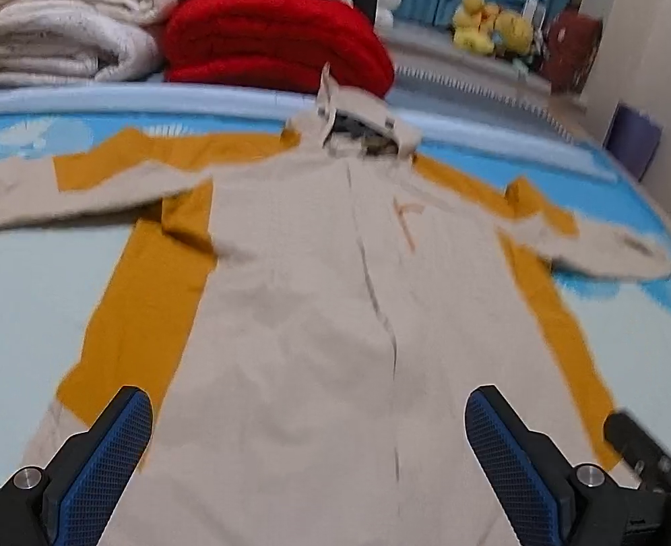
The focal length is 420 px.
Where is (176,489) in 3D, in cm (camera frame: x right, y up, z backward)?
(-11.6, -16.1, -26.1)

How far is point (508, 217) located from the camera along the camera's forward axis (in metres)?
0.698

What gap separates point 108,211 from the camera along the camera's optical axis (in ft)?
1.623

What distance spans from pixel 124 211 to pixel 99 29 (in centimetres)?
60.2

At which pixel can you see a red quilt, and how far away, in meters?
(271,44), 0.848 meters

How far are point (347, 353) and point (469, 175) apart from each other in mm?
546

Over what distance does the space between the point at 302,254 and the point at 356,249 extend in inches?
2.97

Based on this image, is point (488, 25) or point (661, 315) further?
point (488, 25)

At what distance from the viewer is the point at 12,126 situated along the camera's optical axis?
2.094 ft

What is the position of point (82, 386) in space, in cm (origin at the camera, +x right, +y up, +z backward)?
(-21.0, -9.6, -29.2)

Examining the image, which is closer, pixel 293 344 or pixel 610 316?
pixel 293 344

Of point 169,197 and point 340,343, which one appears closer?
point 340,343

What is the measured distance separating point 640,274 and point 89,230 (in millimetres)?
957

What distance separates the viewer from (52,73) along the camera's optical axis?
0.777 metres

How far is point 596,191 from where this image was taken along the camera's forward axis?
0.972 metres

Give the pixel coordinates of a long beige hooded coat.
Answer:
[312,342]

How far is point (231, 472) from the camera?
28.2cm

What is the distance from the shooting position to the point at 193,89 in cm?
81.6

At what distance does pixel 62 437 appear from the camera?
0.257 metres
